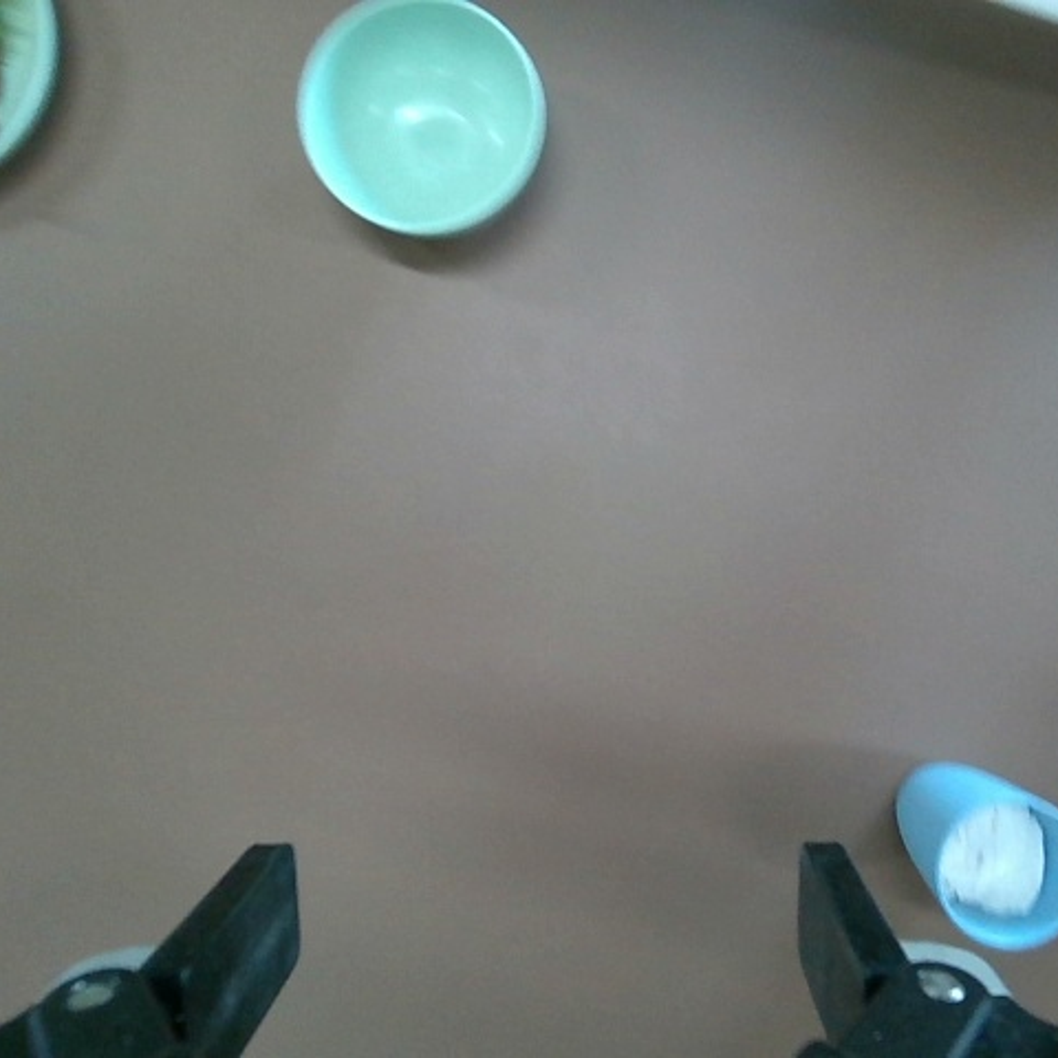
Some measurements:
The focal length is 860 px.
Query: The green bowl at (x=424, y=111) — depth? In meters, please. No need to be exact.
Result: ~0.51 meters
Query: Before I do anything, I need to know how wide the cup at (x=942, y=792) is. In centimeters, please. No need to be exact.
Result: ~8 centimeters
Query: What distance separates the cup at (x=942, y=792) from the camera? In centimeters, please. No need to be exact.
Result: ~49 centimeters
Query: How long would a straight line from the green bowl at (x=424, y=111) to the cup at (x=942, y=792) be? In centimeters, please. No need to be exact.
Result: ~51 centimeters
